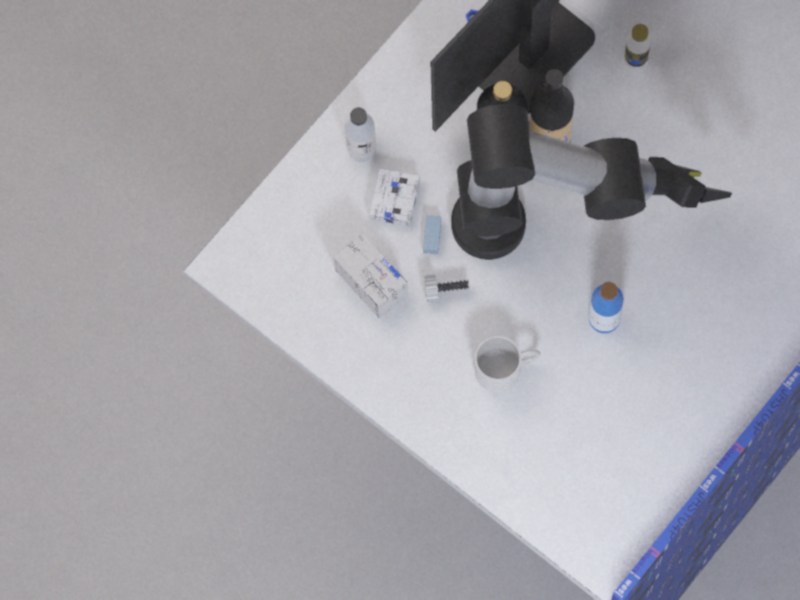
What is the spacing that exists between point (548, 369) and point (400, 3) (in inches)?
55.77

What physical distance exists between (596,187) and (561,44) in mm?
501

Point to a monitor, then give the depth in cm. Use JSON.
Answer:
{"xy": [506, 51], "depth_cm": 491.3}

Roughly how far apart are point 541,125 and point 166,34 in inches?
56.37

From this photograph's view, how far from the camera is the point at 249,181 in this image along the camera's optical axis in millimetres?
5896

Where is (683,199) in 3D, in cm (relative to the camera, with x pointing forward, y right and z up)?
(472.7, 48.3, 17.1)

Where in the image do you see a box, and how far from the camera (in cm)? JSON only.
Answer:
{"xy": [394, 197], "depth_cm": 492.3}

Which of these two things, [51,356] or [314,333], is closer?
[314,333]

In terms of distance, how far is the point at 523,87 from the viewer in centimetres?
500.2

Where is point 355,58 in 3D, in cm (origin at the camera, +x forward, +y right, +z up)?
(597.7, -9.6, 52.0)

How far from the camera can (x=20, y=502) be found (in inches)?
224.08

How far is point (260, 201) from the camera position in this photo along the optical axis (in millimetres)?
4957

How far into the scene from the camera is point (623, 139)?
463.0cm

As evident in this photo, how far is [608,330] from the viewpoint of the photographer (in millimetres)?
4851

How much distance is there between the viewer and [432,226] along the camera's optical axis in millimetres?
4913

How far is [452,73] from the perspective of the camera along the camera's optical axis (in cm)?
473.0

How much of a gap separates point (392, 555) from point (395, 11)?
1.202 metres

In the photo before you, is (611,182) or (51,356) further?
(51,356)

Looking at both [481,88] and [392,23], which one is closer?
[481,88]
